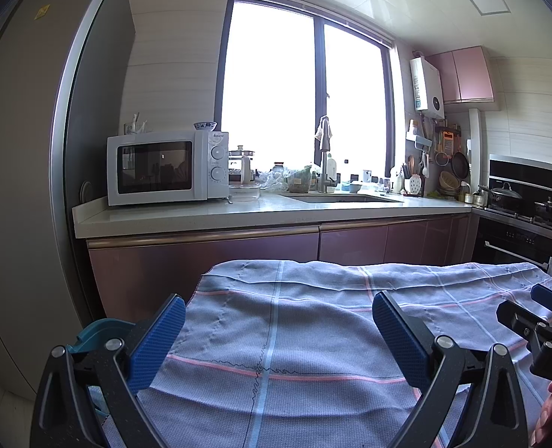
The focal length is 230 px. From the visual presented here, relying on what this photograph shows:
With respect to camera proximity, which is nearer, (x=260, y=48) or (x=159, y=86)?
(x=159, y=86)

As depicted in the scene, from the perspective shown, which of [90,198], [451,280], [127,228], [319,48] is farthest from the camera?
[319,48]

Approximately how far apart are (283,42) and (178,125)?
3.108 ft

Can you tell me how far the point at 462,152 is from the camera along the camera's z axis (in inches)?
63.47

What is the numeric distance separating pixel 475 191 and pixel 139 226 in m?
2.339

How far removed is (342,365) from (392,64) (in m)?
2.282

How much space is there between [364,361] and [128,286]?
63.4 cm

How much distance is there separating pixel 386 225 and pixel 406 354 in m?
0.905

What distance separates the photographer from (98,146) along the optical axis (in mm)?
653

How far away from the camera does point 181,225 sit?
22.96 inches

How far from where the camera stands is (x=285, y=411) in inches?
6.24

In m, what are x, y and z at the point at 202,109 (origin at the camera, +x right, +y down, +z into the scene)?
(-0.379, -0.594, 1.051)

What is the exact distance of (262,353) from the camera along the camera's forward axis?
230mm

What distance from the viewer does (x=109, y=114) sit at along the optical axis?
2.406ft

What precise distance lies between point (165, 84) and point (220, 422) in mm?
1305

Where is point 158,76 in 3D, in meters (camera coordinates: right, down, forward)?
(-0.612, -0.774, 0.906)

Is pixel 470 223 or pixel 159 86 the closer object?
pixel 159 86

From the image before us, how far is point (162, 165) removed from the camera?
27.96 inches

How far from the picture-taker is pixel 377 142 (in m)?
1.686

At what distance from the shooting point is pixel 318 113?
141.5 cm

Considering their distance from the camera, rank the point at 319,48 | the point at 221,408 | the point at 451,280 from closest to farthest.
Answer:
the point at 221,408
the point at 451,280
the point at 319,48

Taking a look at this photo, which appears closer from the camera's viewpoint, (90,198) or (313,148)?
(90,198)

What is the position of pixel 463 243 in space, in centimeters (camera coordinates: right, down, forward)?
(138.0, 13.5, 128.5)
